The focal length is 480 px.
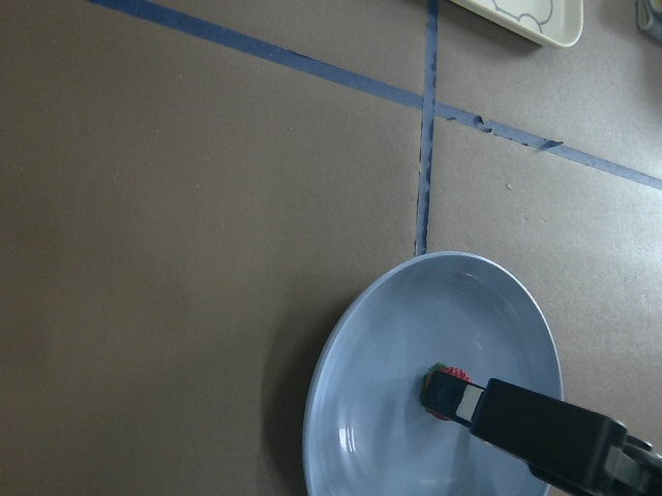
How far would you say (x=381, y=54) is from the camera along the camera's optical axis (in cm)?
30.5

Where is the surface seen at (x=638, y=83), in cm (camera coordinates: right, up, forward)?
(29.1, 15.9, 45.3)

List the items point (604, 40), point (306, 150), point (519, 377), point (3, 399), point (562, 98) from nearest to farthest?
point (3, 399), point (306, 150), point (519, 377), point (562, 98), point (604, 40)

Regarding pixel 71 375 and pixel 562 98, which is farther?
pixel 562 98

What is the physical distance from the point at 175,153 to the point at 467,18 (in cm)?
23.6

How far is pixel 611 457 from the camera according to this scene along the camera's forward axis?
0.197 metres

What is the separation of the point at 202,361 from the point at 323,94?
0.165 m

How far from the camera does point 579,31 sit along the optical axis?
1.282 feet

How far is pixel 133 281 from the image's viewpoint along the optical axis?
0.747 ft

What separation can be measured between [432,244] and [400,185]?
0.045 meters

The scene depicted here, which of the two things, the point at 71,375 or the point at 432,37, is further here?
the point at 432,37

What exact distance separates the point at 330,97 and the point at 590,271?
10.54 inches

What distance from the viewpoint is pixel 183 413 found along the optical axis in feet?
0.773

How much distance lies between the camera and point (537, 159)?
1.229 feet

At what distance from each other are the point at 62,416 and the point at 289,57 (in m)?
0.215

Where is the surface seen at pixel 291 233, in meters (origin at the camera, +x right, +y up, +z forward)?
(-0.023, 0.010, 0.269)

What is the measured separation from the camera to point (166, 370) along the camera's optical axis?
0.233 meters

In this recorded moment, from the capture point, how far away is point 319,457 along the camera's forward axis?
0.842 ft

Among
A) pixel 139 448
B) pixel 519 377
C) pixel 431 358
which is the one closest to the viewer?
pixel 139 448

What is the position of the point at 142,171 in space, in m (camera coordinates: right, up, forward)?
(-0.091, 0.039, 0.232)

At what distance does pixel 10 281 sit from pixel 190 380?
9.1 cm

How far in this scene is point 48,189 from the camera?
212mm

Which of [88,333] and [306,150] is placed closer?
[88,333]
